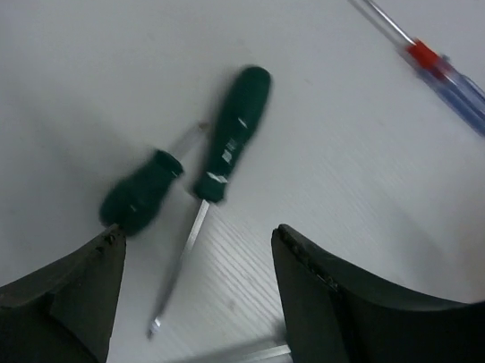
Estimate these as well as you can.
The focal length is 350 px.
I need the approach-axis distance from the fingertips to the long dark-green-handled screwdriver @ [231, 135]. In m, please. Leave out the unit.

0.087

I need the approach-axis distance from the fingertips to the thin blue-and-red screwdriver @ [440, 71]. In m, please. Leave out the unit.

0.156

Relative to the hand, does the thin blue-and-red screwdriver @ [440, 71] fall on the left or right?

right

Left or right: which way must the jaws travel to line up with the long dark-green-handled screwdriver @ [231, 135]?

right

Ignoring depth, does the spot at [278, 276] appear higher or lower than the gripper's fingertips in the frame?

lower

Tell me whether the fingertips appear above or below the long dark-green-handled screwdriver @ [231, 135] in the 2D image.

below

